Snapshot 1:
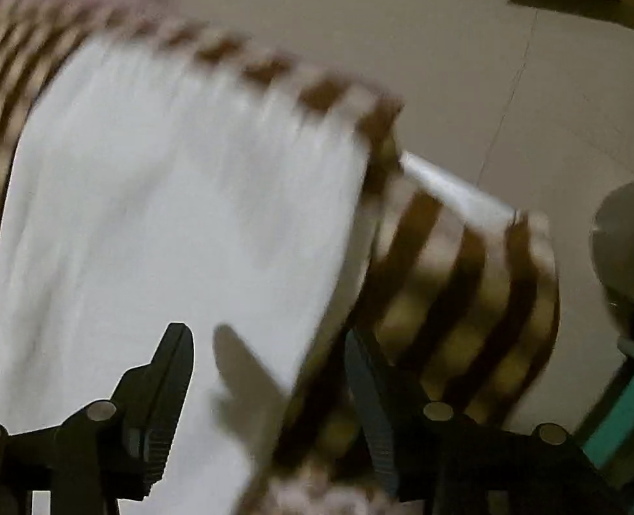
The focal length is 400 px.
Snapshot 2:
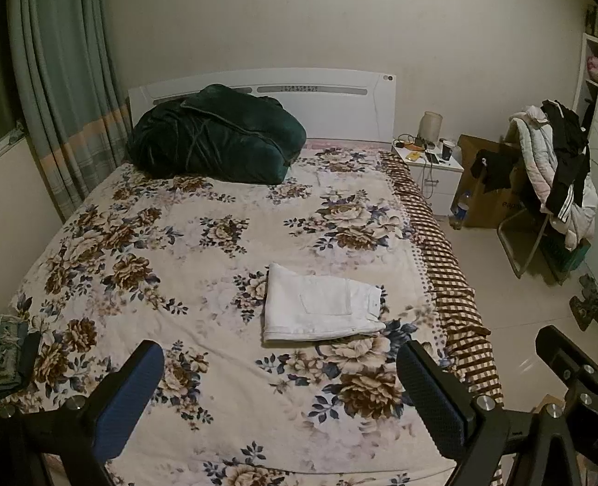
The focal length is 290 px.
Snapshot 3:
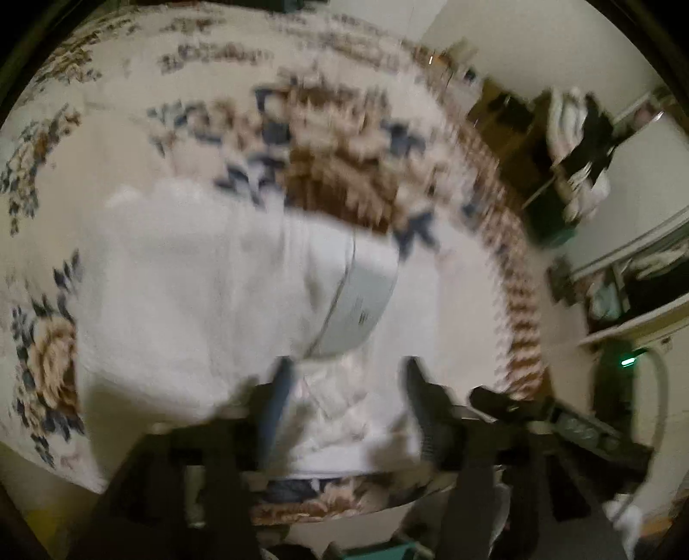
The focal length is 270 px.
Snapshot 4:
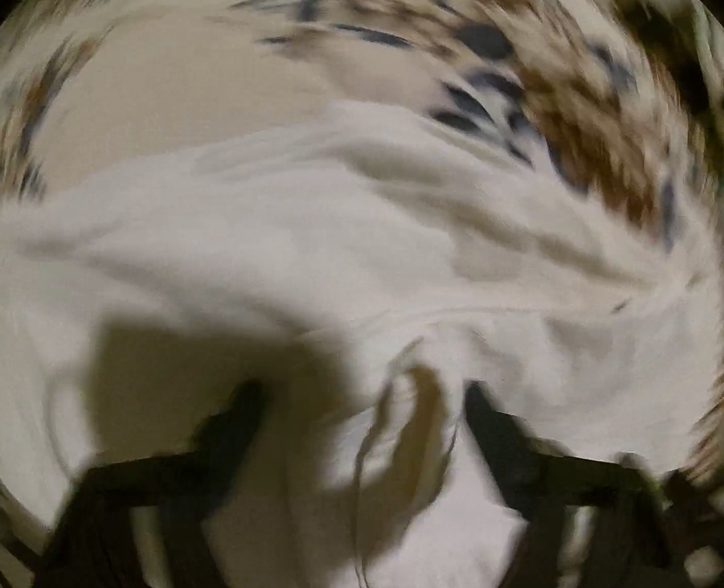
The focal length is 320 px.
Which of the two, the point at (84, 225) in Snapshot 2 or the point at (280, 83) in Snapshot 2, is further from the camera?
point at (280, 83) in Snapshot 2
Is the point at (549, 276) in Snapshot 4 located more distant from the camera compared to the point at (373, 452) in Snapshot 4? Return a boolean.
True
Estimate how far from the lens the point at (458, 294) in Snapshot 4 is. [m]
0.122
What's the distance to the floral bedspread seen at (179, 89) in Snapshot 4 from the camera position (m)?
0.111
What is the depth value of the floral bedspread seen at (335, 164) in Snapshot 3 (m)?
0.293
